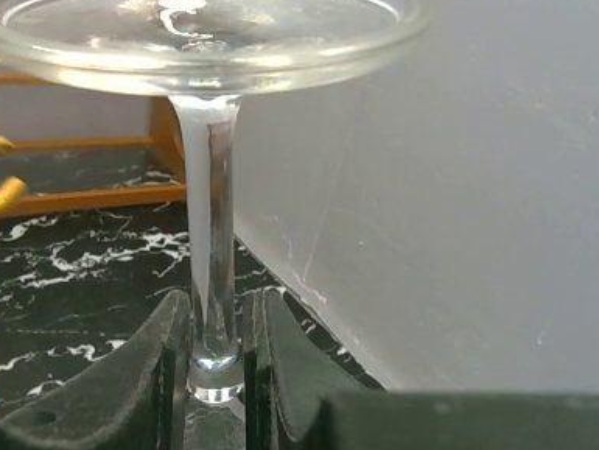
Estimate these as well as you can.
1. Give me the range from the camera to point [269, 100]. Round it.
69 centimetres
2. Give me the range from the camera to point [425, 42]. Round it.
52 centimetres
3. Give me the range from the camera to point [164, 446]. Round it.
8 centimetres
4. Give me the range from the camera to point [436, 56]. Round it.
51 centimetres
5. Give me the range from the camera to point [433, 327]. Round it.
55 centimetres
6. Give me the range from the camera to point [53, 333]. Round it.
54 centimetres
